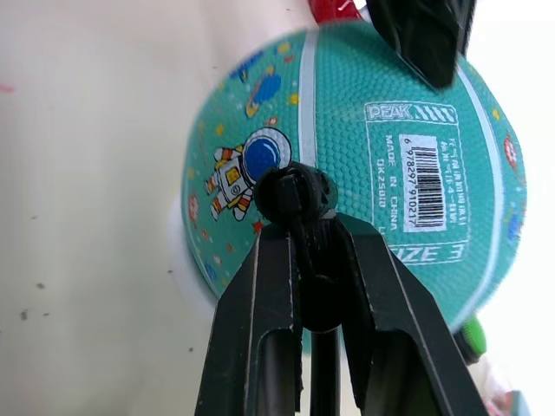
> Find the distance between the paper-like barcode label at 422,181 and the camera. Roughly is fine.
108 mm
> Please tell me how long the paper-like barcode label at 422,181 is. Roughly is fine.
31 mm
